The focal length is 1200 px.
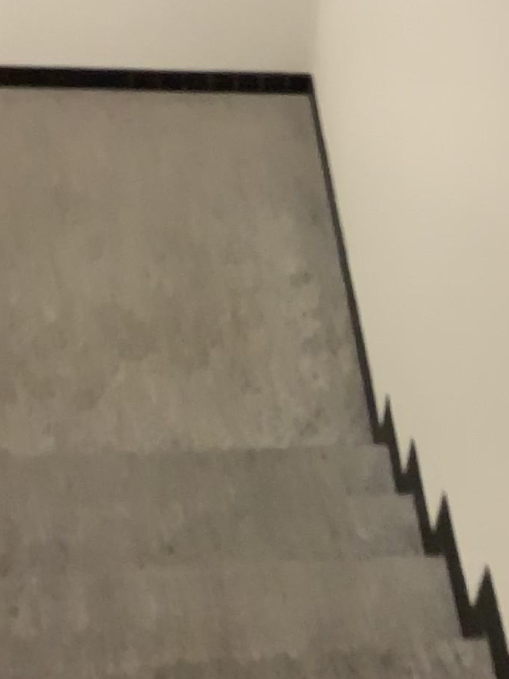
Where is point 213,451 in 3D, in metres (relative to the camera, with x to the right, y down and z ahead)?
(-0.11, 0.29, 3.17)

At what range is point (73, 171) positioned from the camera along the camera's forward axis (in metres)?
4.24

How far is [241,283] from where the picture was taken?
3.88 metres

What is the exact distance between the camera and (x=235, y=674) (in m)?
2.23

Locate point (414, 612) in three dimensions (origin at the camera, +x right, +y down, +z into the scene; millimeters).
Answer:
(329, 563, 2454)

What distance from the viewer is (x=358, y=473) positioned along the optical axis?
3082 millimetres

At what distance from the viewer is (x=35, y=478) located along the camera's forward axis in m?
3.02

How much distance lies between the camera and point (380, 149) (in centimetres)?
330

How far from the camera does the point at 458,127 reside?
246cm

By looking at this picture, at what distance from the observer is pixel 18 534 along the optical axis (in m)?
2.78

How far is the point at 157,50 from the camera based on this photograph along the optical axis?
4511mm

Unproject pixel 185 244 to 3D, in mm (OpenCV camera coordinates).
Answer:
(-226, -314, 4006)
